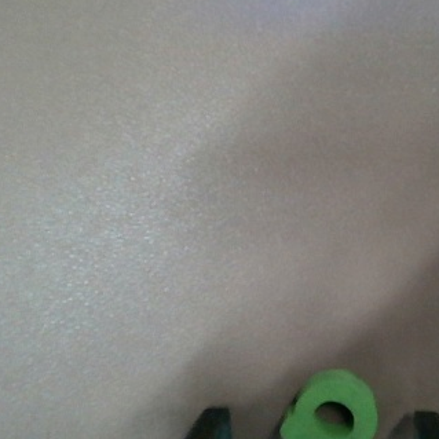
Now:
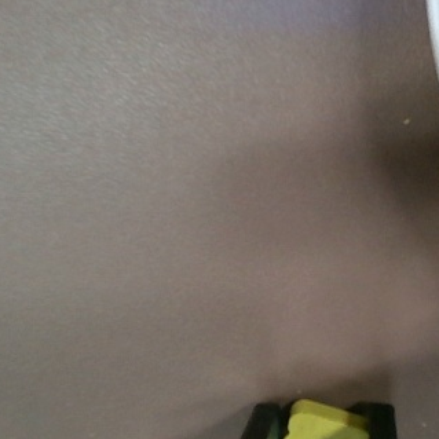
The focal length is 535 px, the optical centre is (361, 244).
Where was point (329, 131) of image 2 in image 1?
out of view
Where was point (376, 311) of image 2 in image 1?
out of view
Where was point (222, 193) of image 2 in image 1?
out of view
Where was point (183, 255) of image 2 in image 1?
out of view
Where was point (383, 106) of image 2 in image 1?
out of view
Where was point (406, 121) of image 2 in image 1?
out of view
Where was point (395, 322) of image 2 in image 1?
out of view
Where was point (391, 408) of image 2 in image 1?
on the gripper
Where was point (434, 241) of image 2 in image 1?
out of view
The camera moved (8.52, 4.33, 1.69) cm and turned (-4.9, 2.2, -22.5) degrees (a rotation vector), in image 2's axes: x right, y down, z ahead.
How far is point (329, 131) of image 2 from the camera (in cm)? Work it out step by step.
Same point in image 1: out of view, so can't triangulate
Estimated depth ≈ 14.1 cm
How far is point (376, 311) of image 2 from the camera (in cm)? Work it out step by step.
Same point in image 1: out of view, so can't triangulate
Estimated depth ≈ 15.2 cm
